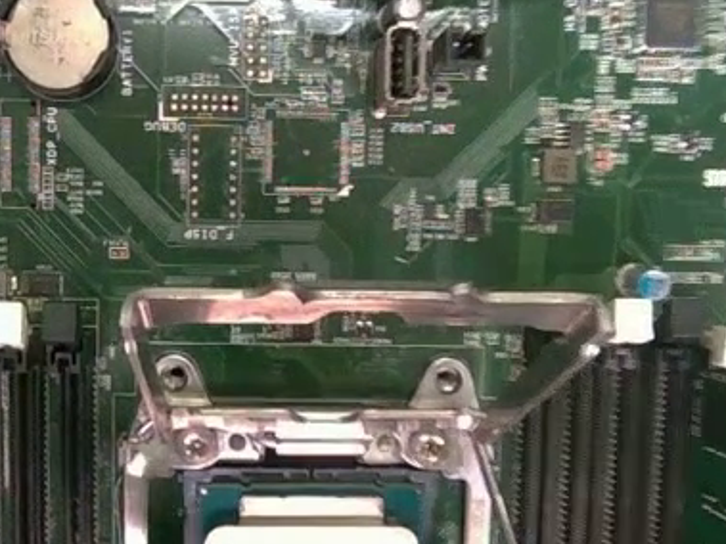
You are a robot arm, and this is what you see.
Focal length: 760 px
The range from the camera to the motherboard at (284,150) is 6.0 inches.
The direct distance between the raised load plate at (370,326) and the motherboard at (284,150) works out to 1.6 inches.
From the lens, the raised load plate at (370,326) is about 6.2 inches away.
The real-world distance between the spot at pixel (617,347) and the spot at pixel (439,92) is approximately 2.5 inches.
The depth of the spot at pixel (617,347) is 6.3 inches.
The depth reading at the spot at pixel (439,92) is 6.2 inches.
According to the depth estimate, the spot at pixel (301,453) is 5.9 inches from the camera.
